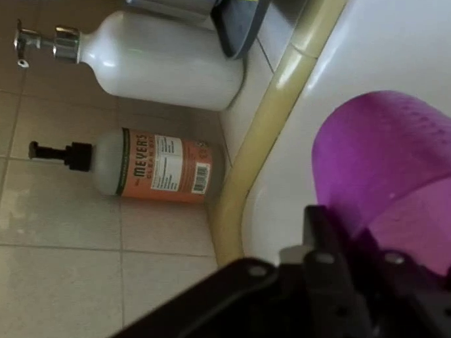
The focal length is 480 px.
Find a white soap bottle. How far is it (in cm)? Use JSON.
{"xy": [157, 60], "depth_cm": 44.0}
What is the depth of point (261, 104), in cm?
43.0
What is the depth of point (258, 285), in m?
0.113
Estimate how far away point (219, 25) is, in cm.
39.5
